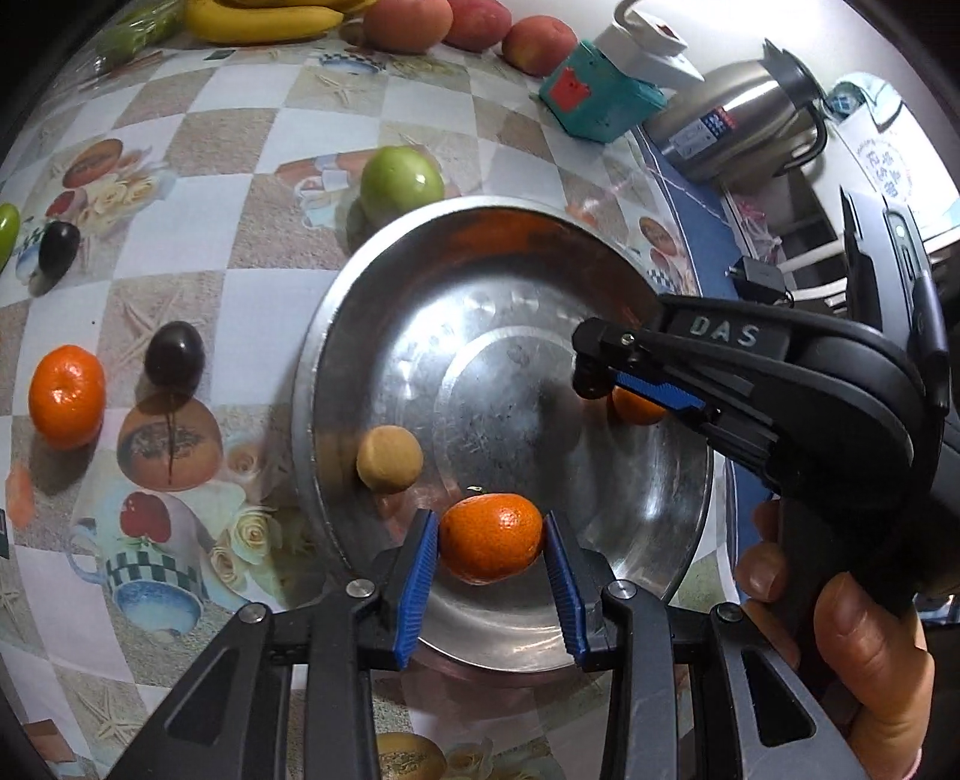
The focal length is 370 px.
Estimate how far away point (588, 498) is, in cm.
19.8
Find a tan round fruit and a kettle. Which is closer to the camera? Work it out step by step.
Tan round fruit: pixel (388, 456), depth ≈ 13.0 cm
Kettle: pixel (701, 139), depth ≈ 30.4 cm
Compare the depths: 13.0 < 30.4
Closer: tan round fruit
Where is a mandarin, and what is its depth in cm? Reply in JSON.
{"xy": [491, 537], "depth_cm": 11.1}
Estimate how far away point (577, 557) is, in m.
0.089
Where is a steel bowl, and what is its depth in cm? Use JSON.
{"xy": [441, 334], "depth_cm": 17.0}
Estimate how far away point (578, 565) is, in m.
0.085
